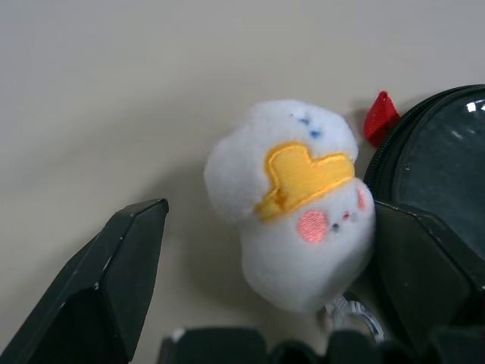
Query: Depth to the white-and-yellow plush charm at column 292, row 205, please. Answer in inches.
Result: The depth is 3.2 in.
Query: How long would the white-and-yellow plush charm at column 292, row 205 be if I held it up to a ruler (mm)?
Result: around 62 mm
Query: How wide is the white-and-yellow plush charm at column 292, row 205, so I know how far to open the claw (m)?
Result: I'd put it at 0.038 m.
